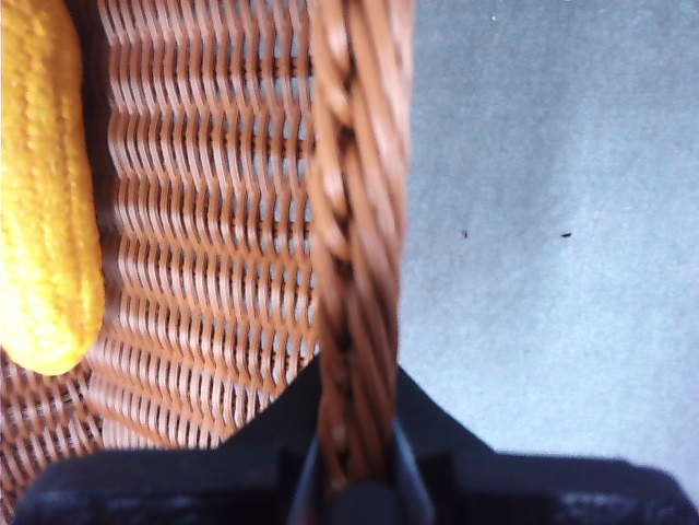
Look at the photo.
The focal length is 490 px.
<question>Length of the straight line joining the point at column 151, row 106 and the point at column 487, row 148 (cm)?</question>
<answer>approx. 17.2 cm</answer>
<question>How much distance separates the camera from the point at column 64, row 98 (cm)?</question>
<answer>approx. 19.5 cm</answer>
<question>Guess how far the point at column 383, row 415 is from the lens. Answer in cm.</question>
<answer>approx. 9.0 cm</answer>
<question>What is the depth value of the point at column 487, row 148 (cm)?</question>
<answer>approx. 27.2 cm</answer>
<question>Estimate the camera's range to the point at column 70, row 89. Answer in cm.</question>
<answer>approx. 19.7 cm</answer>
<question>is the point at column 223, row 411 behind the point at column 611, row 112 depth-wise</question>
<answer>no</answer>
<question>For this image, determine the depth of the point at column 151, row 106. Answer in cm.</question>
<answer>approx. 19.2 cm</answer>
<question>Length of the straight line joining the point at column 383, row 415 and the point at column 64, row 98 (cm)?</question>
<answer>approx. 18.4 cm</answer>
